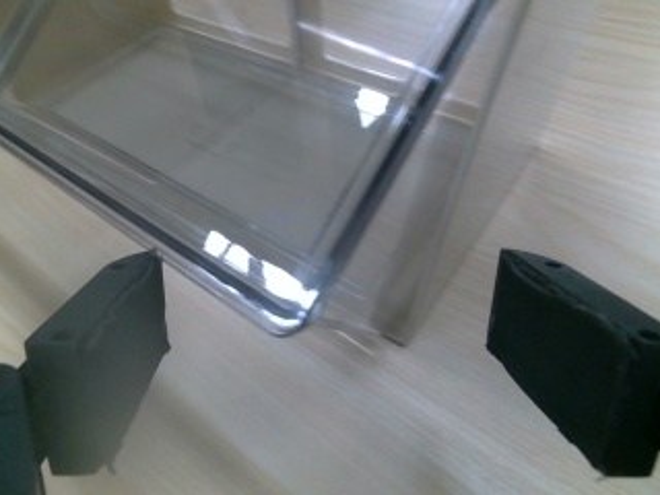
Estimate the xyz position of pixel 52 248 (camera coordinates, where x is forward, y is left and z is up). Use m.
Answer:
(0.196, 0.129, 0.000)

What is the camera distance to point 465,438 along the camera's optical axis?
143mm

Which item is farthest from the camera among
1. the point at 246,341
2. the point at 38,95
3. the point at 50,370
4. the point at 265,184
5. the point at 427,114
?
the point at 38,95

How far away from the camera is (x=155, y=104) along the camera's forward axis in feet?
0.849

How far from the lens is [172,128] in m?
0.244

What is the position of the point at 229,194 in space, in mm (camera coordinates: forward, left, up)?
(211, 48, 25)

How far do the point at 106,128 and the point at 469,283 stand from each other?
0.211 m

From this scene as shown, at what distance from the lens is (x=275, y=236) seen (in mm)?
195

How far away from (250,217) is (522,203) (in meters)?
0.119

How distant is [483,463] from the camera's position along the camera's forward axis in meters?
0.139

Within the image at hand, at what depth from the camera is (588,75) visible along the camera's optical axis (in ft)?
0.835

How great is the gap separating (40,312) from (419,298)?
0.152 meters

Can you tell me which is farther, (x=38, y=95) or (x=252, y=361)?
(x=38, y=95)

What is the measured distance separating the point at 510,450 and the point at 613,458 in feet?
0.237

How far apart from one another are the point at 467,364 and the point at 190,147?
17.0 centimetres

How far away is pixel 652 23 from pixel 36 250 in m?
0.363

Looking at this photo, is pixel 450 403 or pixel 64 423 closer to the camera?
pixel 64 423

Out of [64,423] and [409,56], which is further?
[409,56]

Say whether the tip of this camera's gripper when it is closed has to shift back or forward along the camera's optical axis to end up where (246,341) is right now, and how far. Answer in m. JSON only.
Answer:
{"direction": "forward", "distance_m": 0.052}

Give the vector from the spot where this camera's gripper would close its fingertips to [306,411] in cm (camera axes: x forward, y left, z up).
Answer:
(3.6, 0.6, -4.8)

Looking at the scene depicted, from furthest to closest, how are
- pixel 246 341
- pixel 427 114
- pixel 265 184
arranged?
pixel 265 184
pixel 246 341
pixel 427 114

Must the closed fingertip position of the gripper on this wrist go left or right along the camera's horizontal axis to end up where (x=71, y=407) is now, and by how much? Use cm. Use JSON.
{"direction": "left", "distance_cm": 3.6}

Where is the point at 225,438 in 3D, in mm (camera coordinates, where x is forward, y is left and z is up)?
(144, 34, -62)

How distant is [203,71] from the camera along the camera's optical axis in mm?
277

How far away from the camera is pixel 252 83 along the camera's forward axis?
0.266 m

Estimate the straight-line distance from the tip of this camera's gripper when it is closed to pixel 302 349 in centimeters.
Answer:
5.9

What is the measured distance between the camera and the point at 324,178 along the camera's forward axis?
0.215 meters
